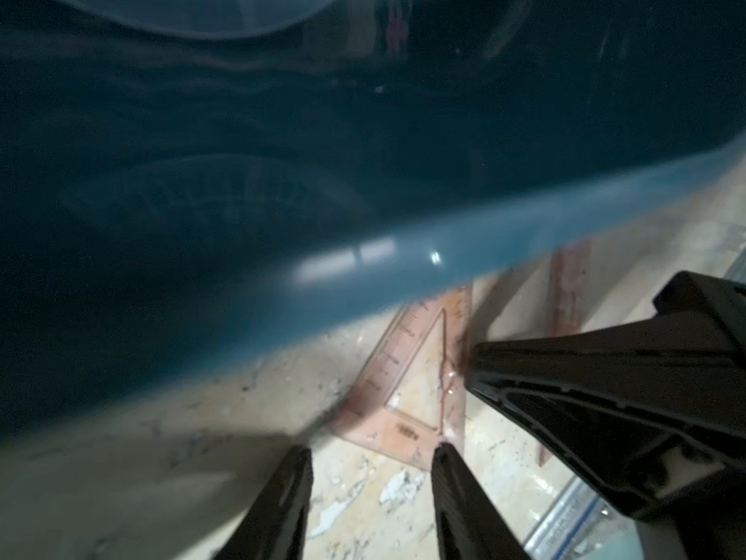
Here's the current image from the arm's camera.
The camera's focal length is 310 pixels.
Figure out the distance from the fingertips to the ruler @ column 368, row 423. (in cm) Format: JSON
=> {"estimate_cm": 1.6}
